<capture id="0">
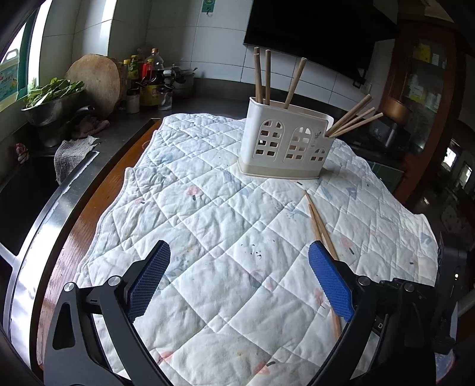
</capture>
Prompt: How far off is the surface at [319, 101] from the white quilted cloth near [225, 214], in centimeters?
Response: 121.0 cm

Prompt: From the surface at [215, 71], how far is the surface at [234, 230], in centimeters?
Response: 107.1 cm

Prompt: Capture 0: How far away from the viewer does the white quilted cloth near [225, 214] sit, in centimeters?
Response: 27.0 cm

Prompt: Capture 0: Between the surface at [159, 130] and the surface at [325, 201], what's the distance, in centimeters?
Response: 44.2 cm

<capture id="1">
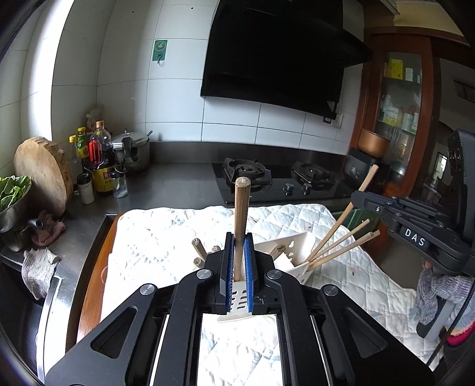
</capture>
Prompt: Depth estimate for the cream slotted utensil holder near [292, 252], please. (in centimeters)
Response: 32.0 cm

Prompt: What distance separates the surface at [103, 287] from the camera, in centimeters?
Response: 27.4 cm

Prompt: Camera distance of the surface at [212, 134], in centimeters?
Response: 100.4 cm

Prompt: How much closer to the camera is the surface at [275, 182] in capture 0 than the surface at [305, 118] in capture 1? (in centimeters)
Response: 74.0 cm

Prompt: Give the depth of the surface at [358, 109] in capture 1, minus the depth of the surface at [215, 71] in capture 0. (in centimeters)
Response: 18.3 cm

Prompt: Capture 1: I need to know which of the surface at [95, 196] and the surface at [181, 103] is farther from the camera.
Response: the surface at [181, 103]

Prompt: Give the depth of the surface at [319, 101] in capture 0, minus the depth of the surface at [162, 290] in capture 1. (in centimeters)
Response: 101.7 cm

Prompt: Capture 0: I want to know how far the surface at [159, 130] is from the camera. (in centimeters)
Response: 44.2 cm

